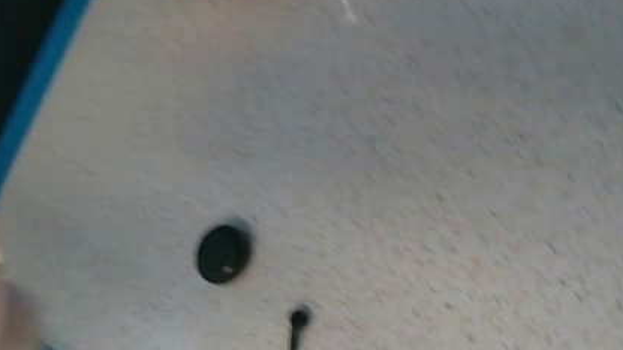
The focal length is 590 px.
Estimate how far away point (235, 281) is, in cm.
47.3
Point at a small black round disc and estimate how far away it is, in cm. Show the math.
Location: (225, 246)
Endpoints: (201, 275), (244, 232)
Span in pixels = √((244 − 201)² + (275 − 232)²) = 61 px
Real span ≈ 4.9 cm
Depth = focal length × real span / span in pixels = 590 × 4.9 / 61 = 47.4 cm
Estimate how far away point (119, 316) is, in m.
0.531
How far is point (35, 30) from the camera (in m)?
0.759
